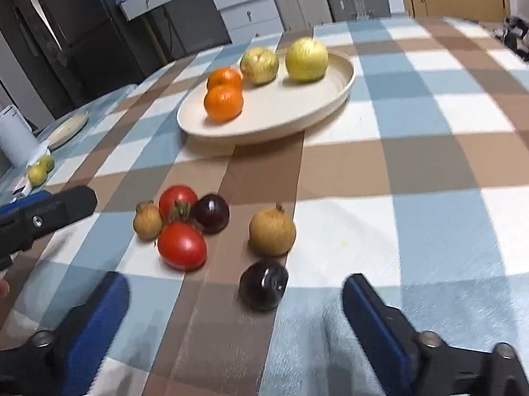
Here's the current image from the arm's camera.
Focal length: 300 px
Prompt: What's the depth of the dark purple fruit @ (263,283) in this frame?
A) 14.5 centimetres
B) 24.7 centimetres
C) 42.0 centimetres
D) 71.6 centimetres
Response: A

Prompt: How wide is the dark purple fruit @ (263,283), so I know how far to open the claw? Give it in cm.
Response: 2.4 centimetres

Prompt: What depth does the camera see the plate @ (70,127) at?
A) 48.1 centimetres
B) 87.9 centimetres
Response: B

